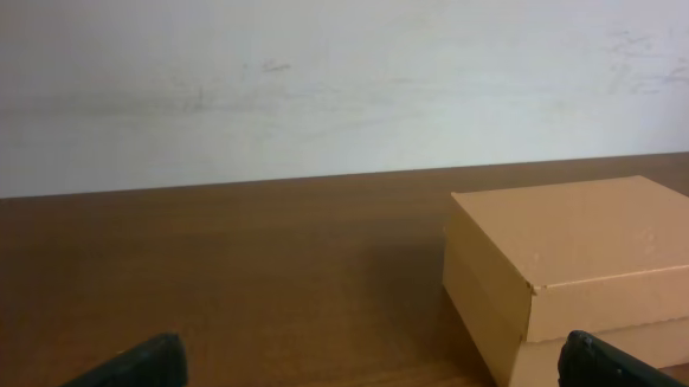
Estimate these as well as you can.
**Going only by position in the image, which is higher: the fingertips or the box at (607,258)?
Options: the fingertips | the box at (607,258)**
the box at (607,258)

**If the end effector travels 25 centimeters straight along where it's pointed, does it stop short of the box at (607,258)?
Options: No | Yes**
No

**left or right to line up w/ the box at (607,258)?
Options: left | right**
right

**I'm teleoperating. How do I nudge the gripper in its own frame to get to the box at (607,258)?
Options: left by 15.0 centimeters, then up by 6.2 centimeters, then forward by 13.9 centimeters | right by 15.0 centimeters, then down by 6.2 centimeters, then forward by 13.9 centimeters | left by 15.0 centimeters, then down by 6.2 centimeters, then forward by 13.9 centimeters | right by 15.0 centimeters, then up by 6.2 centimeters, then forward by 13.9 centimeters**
right by 15.0 centimeters, then down by 6.2 centimeters, then forward by 13.9 centimeters

